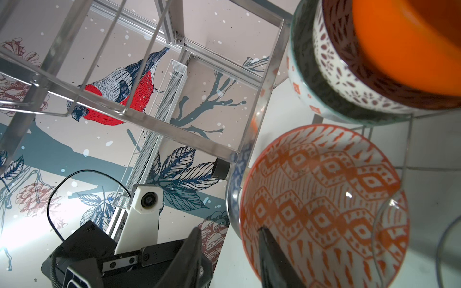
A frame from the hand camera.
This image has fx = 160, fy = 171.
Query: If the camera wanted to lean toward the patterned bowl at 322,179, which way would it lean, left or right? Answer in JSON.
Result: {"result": "right"}
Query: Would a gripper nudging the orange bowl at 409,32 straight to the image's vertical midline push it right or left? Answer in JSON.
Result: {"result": "left"}
